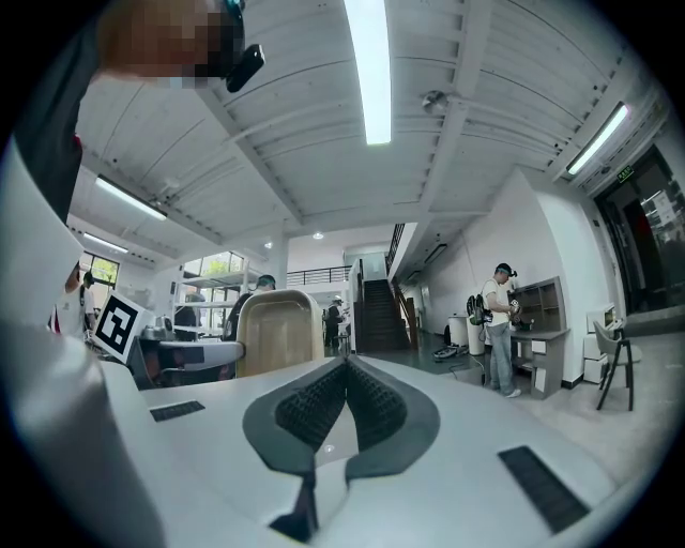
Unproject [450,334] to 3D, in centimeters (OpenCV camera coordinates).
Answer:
(266.9, 150.1, 352.3)

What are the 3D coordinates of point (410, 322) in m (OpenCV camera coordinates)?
(1.828, 1.317, 4.184)

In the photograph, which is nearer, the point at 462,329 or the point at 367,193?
the point at 367,193

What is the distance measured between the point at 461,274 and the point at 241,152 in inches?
196.13

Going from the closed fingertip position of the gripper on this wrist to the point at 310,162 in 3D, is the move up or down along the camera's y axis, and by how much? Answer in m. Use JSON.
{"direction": "up", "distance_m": 1.493}

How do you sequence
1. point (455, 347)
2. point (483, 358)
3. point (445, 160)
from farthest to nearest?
point (455, 347) > point (483, 358) > point (445, 160)

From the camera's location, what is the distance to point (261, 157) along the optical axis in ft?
5.335

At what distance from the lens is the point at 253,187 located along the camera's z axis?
2079mm

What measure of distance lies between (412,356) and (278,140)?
4390 millimetres

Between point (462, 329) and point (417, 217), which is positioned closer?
point (417, 217)

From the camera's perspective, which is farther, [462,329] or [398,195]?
[462,329]

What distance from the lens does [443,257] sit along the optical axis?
4.662m

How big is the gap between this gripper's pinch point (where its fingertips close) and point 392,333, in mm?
5460

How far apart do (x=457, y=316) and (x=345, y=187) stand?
3546mm

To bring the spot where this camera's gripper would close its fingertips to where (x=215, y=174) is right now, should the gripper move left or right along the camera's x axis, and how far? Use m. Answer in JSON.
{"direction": "left", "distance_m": 1.788}

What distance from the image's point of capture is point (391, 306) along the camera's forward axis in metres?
6.307

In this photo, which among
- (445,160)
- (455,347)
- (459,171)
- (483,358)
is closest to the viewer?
(445,160)

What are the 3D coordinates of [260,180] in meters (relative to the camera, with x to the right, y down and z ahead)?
(-1.057, -1.200, 1.745)

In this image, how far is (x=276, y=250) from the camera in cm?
279.5

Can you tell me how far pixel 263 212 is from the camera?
267.2cm

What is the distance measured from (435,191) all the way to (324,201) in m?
1.757

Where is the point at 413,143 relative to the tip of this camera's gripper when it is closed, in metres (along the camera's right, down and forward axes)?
(0.846, -1.637, 1.442)

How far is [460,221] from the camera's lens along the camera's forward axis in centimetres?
311.2

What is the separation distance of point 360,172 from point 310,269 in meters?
5.489

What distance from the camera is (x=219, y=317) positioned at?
22.045 feet

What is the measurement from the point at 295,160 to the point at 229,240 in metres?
2.568

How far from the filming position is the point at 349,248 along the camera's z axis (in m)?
7.746
